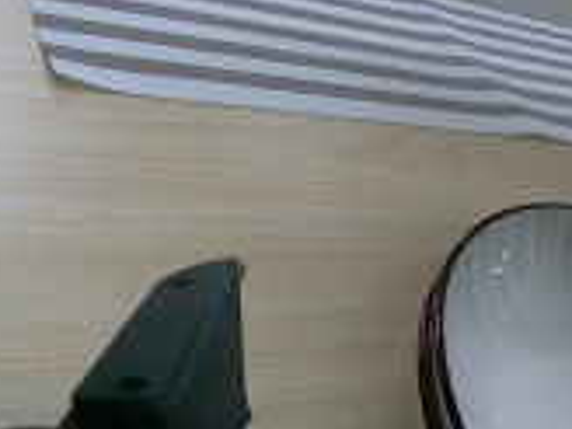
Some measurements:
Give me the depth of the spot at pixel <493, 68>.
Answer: approx. 41.3 centimetres
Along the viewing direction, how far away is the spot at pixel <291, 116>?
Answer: approx. 29.7 centimetres
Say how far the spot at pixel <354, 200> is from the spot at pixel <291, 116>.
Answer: approx. 4.9 centimetres
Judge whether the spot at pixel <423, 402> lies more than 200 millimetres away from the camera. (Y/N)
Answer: N
